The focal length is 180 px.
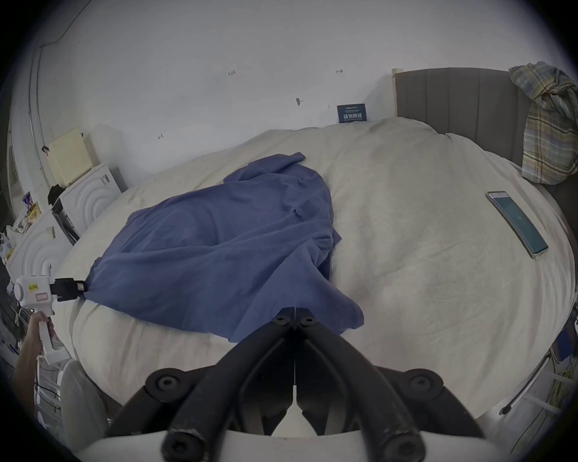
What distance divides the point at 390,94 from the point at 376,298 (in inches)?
47.49

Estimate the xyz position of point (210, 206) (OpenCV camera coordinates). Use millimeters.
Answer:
(-156, -49, 343)

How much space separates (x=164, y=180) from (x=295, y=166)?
2.472 ft

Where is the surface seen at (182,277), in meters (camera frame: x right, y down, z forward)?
(-0.133, 0.058, 0.201)

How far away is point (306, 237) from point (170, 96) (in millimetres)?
1333

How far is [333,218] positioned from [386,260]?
0.099 meters

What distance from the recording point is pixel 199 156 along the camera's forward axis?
3.270 feet

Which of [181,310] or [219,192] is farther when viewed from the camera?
[219,192]

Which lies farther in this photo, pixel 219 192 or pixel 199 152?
pixel 199 152

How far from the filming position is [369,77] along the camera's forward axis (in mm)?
746

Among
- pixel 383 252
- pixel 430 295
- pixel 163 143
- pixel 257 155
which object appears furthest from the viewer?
pixel 163 143

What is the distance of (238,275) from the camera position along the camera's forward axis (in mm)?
193

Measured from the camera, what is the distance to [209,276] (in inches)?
7.84

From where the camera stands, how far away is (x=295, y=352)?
0.084 meters

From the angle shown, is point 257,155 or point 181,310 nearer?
point 181,310

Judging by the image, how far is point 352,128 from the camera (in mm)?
700

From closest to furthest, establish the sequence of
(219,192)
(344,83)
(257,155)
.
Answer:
(219,192) < (257,155) < (344,83)

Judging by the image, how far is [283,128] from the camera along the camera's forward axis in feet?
3.241

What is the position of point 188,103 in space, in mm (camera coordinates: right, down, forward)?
(-645, -807, 860)

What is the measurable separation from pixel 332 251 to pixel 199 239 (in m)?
0.206

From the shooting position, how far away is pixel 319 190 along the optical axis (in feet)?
0.992

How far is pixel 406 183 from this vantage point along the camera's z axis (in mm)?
282

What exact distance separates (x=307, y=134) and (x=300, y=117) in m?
0.292
